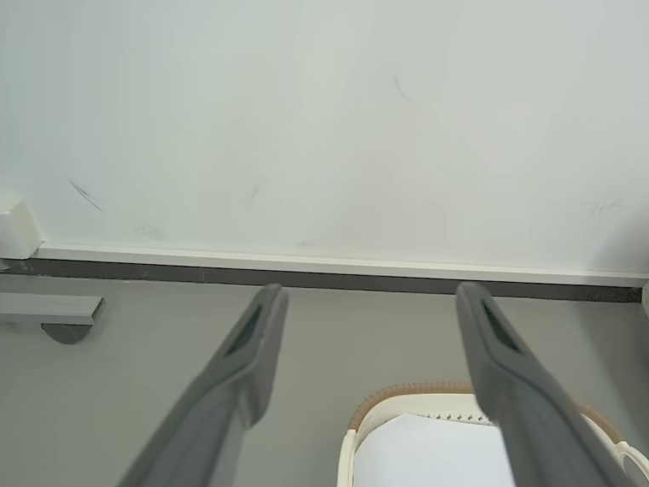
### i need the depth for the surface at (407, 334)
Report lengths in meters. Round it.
0.70 m

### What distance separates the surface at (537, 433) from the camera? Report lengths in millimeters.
63 mm

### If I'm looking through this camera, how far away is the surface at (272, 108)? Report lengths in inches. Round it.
23 in

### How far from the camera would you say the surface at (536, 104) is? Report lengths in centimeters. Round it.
56 cm

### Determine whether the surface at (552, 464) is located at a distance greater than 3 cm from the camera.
yes

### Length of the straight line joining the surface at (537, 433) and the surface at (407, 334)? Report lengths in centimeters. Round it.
66 cm

